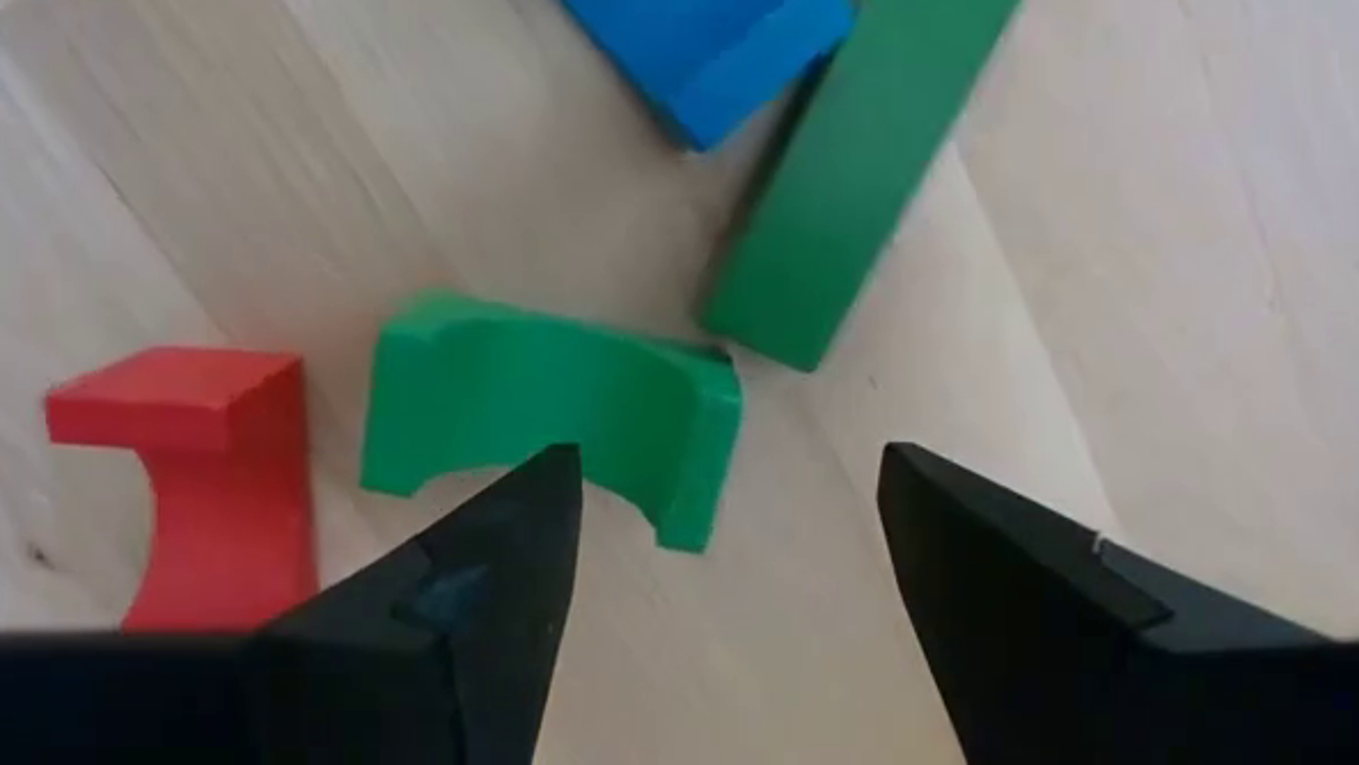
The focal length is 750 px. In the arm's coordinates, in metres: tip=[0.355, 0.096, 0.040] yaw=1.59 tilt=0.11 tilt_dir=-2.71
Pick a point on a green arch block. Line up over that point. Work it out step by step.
Green arch block: at (551, 408)
Where the gripper would land: (738, 445)
Error right in the picture ≈ -0.033 m
Error up in the picture ≈ 0.003 m
Picture right, in the arm's axes = (cos(yaw), sin(yaw)) = (cos(1.59), sin(1.59)) = (-0.019, 1.000)
Picture up, in the arm's axes = (-sin(yaw), cos(yaw)) = (-1.000, -0.019)
Move = error right × picture right + error up × picture up = -0.033 × (-0.019, 1.000) + 0.003 × (-1.000, -0.019) = (-0.002, -0.033) m
Target = tip + move = (0.355, 0.096) + (-0.002, -0.033) = (0.353, 0.063) m
Distance to move = √((-0.002)² + (-0.033)²) = 0.033 m
Lined up before the move (within 0.02 m)? 0.033 ≥ 0.02, so no
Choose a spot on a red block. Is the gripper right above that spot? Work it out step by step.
Red block: at (195, 479)
Where the gripper would land: (738, 445)
Error right in the picture ≈ -0.095 m
Error up in the picture ≈ -0.009 m
Picture right, in the arm's axes = (cos(yaw), sin(yaw)) = (cos(1.59), sin(1.59)) = (-0.019, 1.000)
Picture up, in the arm's axes = (-sin(yaw), cos(yaw)) = (-1.000, -0.019)
Move = error right × picture right + error up × picture up = -0.095 × (-0.019, 1.000) + (-0.009) × (-1.000, -0.019) = (0.011, -0.095) m
Target = tip + move = (0.355, 0.096) + (0.011, -0.095) = (0.366, 0.001) m
Distance to move = √(0.011² + (-0.095)²) = 0.096 m
Lined up (within 0.02 m)? 0.096 ≥ 0.02, so no
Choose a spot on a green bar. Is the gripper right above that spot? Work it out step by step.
Green bar: at (867, 147)
Where the gripper would land: (738, 445)
Error right in the picture ≈ 0.021 m
Error up in the picture ≈ 0.048 m
Picture right, in the arm's axes = (cos(yaw), sin(yaw)) = (cos(1.59), sin(1.59)) = (-0.019, 1.000)
Picture up, in the arm's axes = (-sin(yaw), cos(yaw)) = (-1.000, -0.019)
Move = error right × picture right + error up × picture up = 0.021 × (-0.019, 1.000) + 0.048 × (-1.000, -0.019) = (-0.048, 0.020) m
Target = tip + move = (0.355, 0.096) + (-0.048, 0.020) = (0.307, 0.116) m
Distance to move = √((-0.048)² + 0.020²) = 0.052 m
Lined up (within 0.02 m)? 0.052 ≥ 0.02, so no
